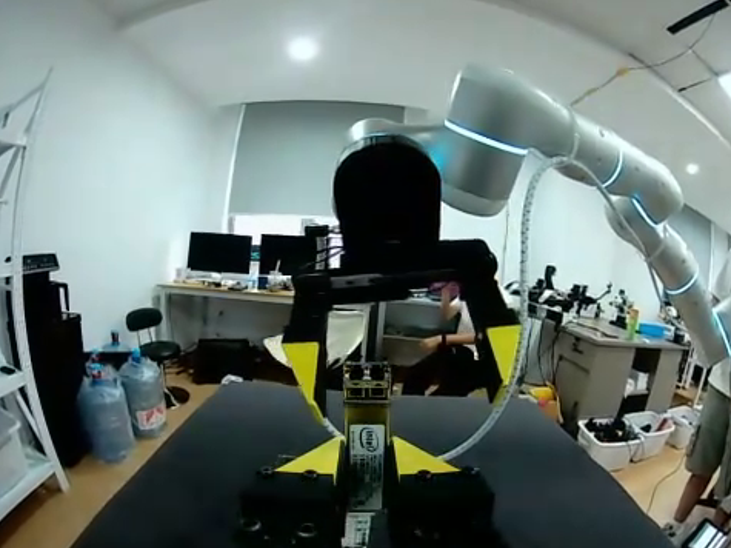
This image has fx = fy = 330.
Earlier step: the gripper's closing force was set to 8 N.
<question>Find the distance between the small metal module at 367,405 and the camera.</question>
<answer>about 0.10 m</answer>
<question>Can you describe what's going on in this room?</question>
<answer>It looks like a lab or workshop where a silver robot arm with glowing blue rings reaches over a dark tabletop. A black and yellow gripper is in the foreground around a small labelled metal part. Behind it are desks with monitors, water jugs, a stool, storage bins and a couple of people partly in view.</answer>
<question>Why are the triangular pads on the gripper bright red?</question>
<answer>The triangular pads on the gripper are actually yellow, not red.</answer>
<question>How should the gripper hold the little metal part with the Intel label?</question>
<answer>Gently, by its sides, without crushing it.</answer>
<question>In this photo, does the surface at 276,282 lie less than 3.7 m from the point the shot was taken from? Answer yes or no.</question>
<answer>yes</answer>
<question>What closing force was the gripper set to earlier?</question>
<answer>The gripper's closing force was set to 8 N.</answer>
